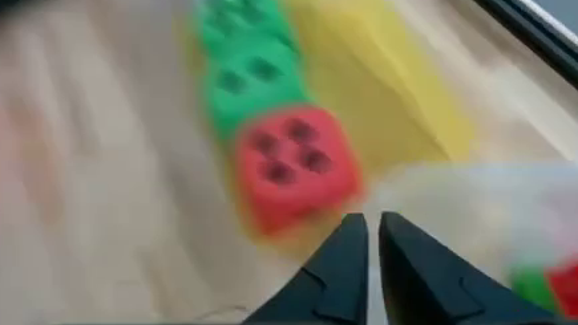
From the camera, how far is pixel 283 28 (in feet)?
1.221

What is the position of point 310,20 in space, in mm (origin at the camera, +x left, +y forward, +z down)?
(-24, 457, -150)

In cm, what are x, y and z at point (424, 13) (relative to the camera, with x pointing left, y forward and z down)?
(-13.8, 42.6, -15.1)

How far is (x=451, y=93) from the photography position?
381 millimetres

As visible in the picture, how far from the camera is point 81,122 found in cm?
49.2

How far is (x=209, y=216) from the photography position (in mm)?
398

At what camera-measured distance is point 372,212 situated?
35.4cm

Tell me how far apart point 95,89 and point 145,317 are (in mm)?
268

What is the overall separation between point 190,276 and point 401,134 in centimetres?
22.0

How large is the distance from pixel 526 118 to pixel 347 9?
21.5cm

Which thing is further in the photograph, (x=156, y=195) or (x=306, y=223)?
(x=156, y=195)

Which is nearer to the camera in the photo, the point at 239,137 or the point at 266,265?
the point at 239,137

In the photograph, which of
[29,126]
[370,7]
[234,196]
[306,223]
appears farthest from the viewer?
[29,126]

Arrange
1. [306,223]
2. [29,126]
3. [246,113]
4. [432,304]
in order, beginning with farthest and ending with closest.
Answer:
[29,126], [246,113], [306,223], [432,304]

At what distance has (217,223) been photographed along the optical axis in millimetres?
394

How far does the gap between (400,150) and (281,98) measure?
0.117m

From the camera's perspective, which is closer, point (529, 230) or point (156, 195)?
point (529, 230)

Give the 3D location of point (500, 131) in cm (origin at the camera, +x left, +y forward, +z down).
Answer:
(-18.1, 35.2, -2.6)

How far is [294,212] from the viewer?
0.957 ft

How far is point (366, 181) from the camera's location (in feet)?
1.210

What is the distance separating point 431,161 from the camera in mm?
359

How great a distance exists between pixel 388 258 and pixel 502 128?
0.313 meters

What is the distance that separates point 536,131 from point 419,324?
1.095 feet
